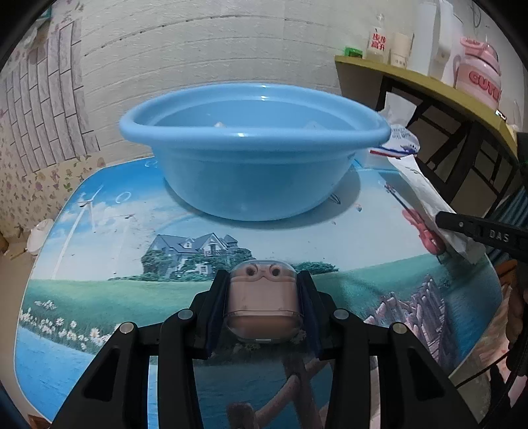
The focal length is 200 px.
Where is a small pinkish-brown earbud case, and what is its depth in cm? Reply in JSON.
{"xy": [262, 305], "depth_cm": 9.3}
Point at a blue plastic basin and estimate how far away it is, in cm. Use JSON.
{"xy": [254, 145], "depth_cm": 8.1}
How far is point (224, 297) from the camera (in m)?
0.100
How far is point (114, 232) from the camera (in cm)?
15.9
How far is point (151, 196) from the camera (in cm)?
19.9
